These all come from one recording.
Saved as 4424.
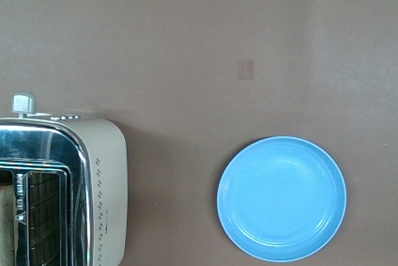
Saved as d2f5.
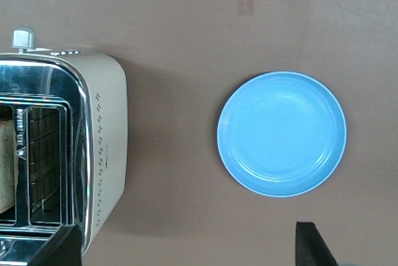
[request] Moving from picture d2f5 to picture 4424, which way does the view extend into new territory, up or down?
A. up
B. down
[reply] A. up
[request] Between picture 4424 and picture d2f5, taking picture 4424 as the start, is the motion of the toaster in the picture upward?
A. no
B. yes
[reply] B. yes
